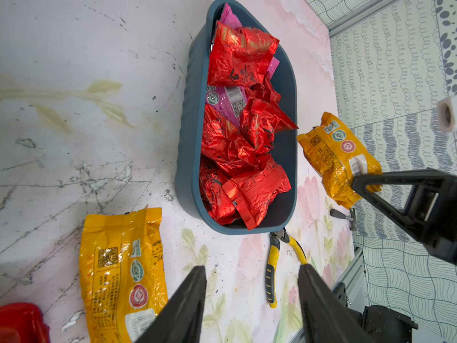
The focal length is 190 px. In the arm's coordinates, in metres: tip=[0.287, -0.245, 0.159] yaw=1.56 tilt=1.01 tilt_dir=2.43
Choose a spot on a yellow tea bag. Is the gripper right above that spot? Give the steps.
Yellow tea bag: at (121, 267)
Spot straight below the gripper: (150, 246)
Offset right in the picture ≈ -0.030 m
Offset up in the picture ≈ -0.009 m
Picture right, in the arm's axes = (cos(yaw), sin(yaw)) = (cos(1.56), sin(1.56)) = (0.011, 1.000)
Picture up, in the arm's axes = (-sin(yaw), cos(yaw)) = (-1.000, 0.011)
Move = offset right × picture right + offset up × picture up = -0.030 × (0.011, 1.000) + (-0.009) × (-1.000, 0.011) = (0.009, -0.030) m
New position = tip + move = (0.287, -0.245) + (0.009, -0.030) = (0.296, -0.275) m
Distance to move = √(0.009² + (-0.030)²) = 0.031 m
Lined up (within 0.02 m)? 0.031 ≥ 0.02, so no
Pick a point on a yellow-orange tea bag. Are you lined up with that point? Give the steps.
Yellow-orange tea bag: at (334, 160)
Spot straight below the gripper: (150, 246)
Offset right in the picture ≈ 0.160 m
Offset up in the picture ≈ 0.089 m
Picture right, in the arm's axes = (cos(yaw), sin(yaw)) = (cos(1.56), sin(1.56)) = (0.011, 1.000)
Picture up, in the arm's axes = (-sin(yaw), cos(yaw)) = (-1.000, 0.011)
Move = offset right × picture right + offset up × picture up = 0.160 × (0.011, 1.000) + 0.089 × (-1.000, 0.011) = (-0.087, 0.161) m
New position = tip + move = (0.287, -0.245) + (-0.087, 0.161) = (0.200, -0.084) m
Distance to move = √((-0.087)² + 0.161²) = 0.183 m
Lined up (within 0.02 m)? 0.183 ≥ 0.02, so no
